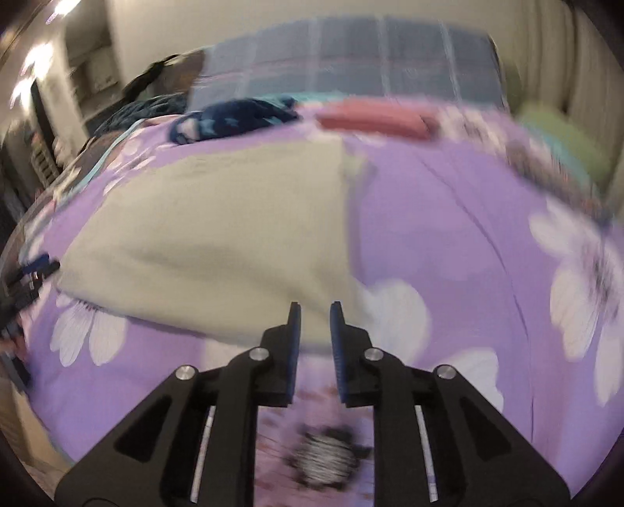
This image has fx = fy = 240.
1. How far from the camera would you say the beige garment at (210, 241) is?
[1] 0.638 m
[2] 0.225 m
[3] 1.075 m
[4] 0.379 m
[2] 0.225 m
2. What's the distance from my viewpoint to the point at (472, 424)?
[1] 0.044 m
[2] 0.160 m
[3] 0.023 m
[4] 0.084 m
[1] 0.044 m
3. Which is closer to where the photo was taken from, the point at (151, 263) or the point at (196, 100)?
[1] the point at (151, 263)
[2] the point at (196, 100)
[1] the point at (151, 263)
4. Measure how far the point at (478, 173) and the beige garment at (210, 241) are from each other.
[1] 0.320 m
[2] 0.658 m
[1] 0.320 m
5. Going by depth from the camera, is the point at (197, 78) the nearer one relative to the point at (478, 173)?
[1] Yes
[2] No
[2] No
6. What distance separates the point at (446, 249) from the camera?
[1] 0.172 m
[2] 0.106 m
[3] 0.065 m
[4] 0.040 m
[1] 0.172 m
7. So is the point at (120, 339) further from the camera than 0.4 m, would you say?
[1] No
[2] Yes
[1] No
